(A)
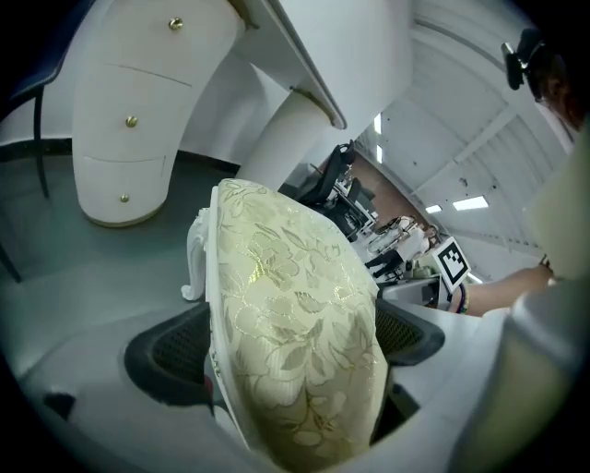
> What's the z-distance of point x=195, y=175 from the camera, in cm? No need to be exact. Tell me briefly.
Maybe 74 cm.
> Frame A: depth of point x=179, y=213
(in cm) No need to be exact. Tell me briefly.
The depth is 52 cm.
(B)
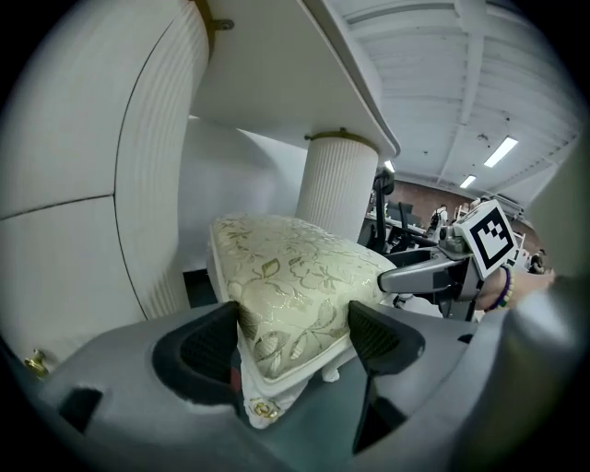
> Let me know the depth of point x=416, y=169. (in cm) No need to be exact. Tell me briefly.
Somewhere near 394 cm.
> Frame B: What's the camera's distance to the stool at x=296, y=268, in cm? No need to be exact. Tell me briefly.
10 cm, roughly.
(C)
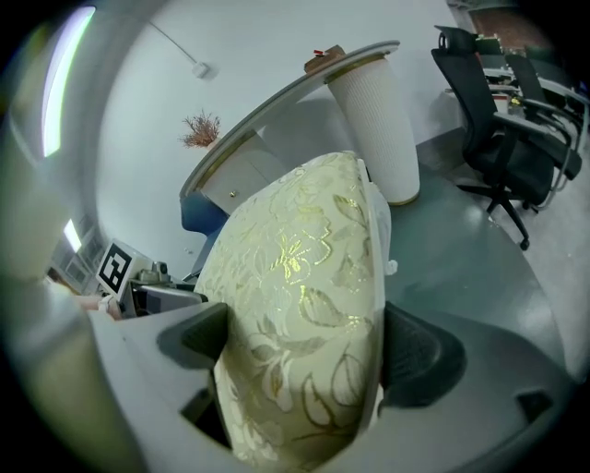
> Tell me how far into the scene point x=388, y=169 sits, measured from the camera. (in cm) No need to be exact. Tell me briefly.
I'd estimate 59 cm.
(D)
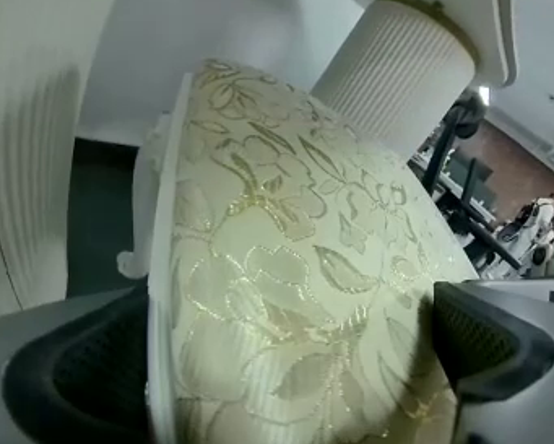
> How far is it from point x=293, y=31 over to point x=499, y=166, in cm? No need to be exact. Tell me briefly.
About 639 cm, straight-line.
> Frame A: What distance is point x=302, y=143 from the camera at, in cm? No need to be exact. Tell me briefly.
68 cm, roughly.
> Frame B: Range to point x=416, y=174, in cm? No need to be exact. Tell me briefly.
It's roughly 436 cm from the lens.
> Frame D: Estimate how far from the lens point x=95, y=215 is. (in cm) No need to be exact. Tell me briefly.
That's 53 cm.
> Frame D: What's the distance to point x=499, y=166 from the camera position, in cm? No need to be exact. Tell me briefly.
432 cm or so.
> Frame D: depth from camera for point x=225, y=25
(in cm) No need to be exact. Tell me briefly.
Approximately 48 cm.
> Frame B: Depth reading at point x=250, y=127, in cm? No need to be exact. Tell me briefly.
That's 45 cm.
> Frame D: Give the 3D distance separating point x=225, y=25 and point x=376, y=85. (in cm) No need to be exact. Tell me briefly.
About 41 cm, straight-line.
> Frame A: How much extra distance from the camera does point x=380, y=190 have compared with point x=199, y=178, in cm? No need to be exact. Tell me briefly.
477 cm farther.
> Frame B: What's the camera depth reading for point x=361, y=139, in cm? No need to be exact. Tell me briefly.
Approximately 37 cm.
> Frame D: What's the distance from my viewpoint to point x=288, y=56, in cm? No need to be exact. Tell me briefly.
63 cm from the camera.
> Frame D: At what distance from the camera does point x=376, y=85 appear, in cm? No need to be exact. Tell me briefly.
Close to 37 cm.
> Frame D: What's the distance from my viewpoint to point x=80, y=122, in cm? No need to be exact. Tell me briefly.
About 50 cm.
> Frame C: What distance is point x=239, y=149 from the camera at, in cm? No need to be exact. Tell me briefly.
Maybe 47 cm.
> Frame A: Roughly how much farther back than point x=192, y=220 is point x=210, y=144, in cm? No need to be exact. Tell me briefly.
Roughly 21 cm.
